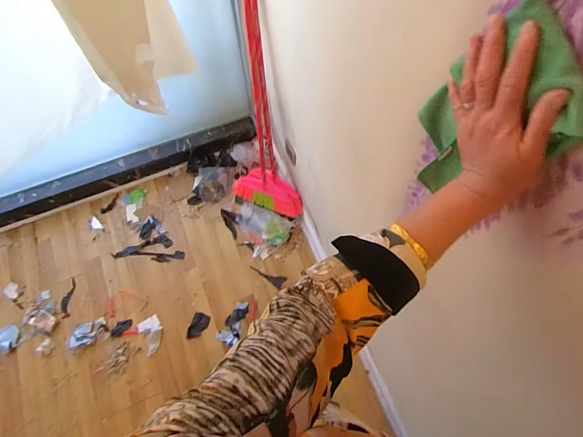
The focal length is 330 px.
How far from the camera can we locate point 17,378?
119.0 cm

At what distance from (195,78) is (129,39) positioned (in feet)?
2.335

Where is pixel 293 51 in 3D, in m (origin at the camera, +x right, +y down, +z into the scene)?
(0.006, -0.437, 0.863)

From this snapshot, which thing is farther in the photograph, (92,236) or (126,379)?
(92,236)

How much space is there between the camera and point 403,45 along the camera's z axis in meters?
0.578

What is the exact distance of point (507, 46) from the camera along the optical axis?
292mm

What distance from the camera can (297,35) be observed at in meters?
0.803

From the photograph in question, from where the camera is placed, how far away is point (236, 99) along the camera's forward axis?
4.841 feet

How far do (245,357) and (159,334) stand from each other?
121.2 cm

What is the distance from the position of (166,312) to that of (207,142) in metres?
0.761

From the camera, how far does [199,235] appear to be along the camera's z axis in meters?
1.476

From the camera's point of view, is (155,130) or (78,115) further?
(155,130)

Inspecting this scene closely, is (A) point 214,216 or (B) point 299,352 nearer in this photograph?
(B) point 299,352

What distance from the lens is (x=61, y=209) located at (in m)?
1.421

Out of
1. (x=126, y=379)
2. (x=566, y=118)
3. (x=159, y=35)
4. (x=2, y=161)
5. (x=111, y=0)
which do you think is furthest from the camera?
(x=126, y=379)

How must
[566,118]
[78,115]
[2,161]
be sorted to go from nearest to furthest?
[566,118]
[2,161]
[78,115]

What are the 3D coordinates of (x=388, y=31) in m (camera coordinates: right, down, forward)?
(0.172, -0.332, 0.585)

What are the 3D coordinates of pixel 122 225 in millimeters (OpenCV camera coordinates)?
(-746, 31, 1460)

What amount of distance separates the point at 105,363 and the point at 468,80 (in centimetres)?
149.2

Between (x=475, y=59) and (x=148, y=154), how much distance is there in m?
1.398

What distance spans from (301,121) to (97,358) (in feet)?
3.867

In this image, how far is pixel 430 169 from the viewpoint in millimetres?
428

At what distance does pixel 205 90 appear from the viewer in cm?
140.0
